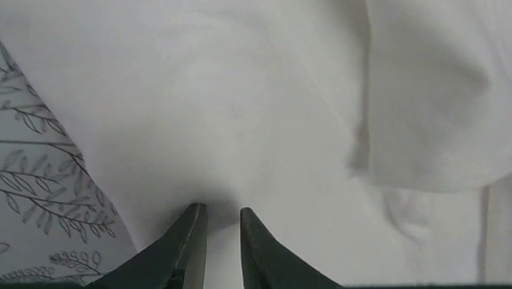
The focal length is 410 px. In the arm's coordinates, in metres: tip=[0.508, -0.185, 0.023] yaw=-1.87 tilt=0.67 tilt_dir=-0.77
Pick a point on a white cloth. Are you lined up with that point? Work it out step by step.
White cloth: pixel (191, 41)
Going straight down, the gripper lands at: (216, 210)
Gap right in the image ~ -0.008 m
Gap up in the image ~ 0.060 m
Image right, in the arm's axes = (cos(yaw), sin(yaw)) = (cos(-1.87), sin(-1.87)) = (-0.295, -0.956)
Image up, in the arm's axes = (-sin(yaw), cos(yaw)) = (0.956, -0.295)
Move = gap right * image right + gap up * image up = -0.008 * (-0.295, -0.956) + 0.060 * (0.956, -0.295) = (0.060, -0.010) m
Goal = tip + move = (0.508, -0.185) + (0.060, -0.010) = (0.568, -0.195) m
Length of the move = sqrt(0.060**2 + (-0.010)**2) = 0.061 m
Lined up (within 0.02 m)? 0.061 >= 0.02, so no
